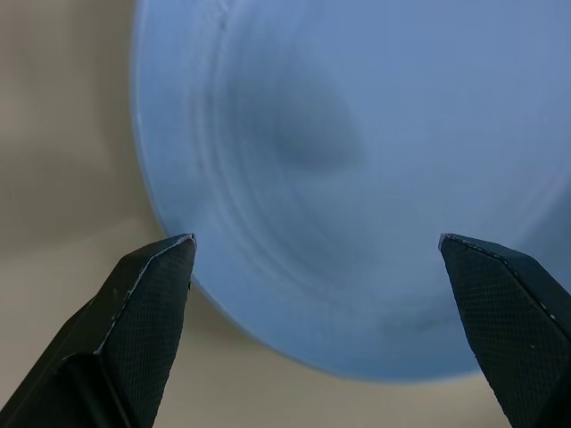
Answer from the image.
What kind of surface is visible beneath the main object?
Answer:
The surface is plain and beige.
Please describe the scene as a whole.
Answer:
A round blue plate with a raised rim fills much of the view and extends beyond the edge of the picture. It rests on a plain beige surface, and the image is somewhat blurred. Two dark gripper fingers with textured inner faces reach in from the lower left and lower right.
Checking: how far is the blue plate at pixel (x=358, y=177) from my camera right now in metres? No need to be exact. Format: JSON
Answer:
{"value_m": 0.13}
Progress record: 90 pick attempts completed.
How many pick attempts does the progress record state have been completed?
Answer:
The record states that 90 pick attempts have been completed.
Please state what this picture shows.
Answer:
The picture shows a blurry, close view of a round blue plate on a beige surface, with two dark gripper fingers at the lower corners.
